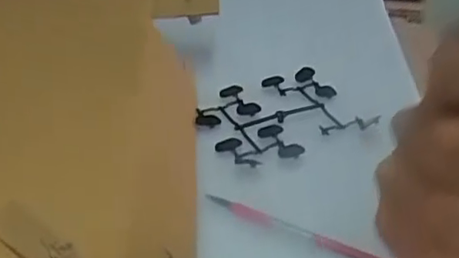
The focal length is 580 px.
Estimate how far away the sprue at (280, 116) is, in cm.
45.1
